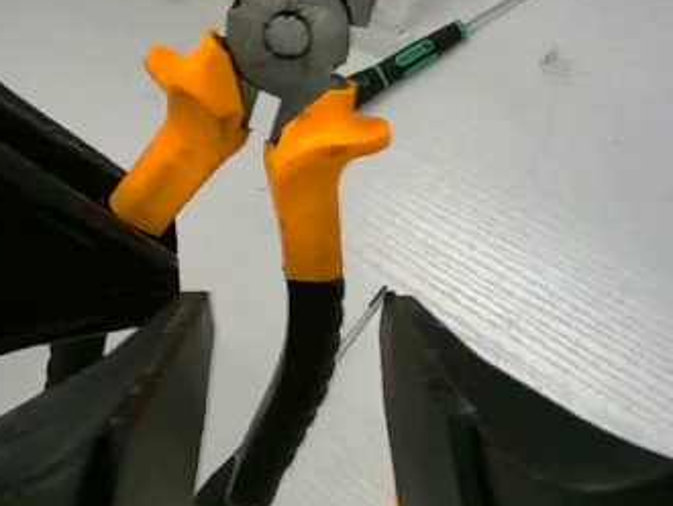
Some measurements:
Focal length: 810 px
Along the viewing direction, how far away is the surface at (166, 60)? In m, please. Roughly is fine. Tell me briefly.
Its depth is about 0.13 meters.

Along the viewing direction, how far away is the surface at (669, 294)? In m, please. Roughly is fine. Tell me briefly.
Its depth is about 0.32 meters.

Along the viewing direction, how far away is the surface at (410, 378)? In m, please. Roughly is fine. Tell me briefly.
Its depth is about 0.10 meters.

Along the viewing direction, how far away is the surface at (647, 484)? In m, please. Roughly is fine. Tell me briefly.
Its depth is about 0.04 meters.

Along the viewing direction, how far away is the surface at (86, 435)? In m, please. Roughly is fine. Tell me briefly.
Its depth is about 0.08 meters.

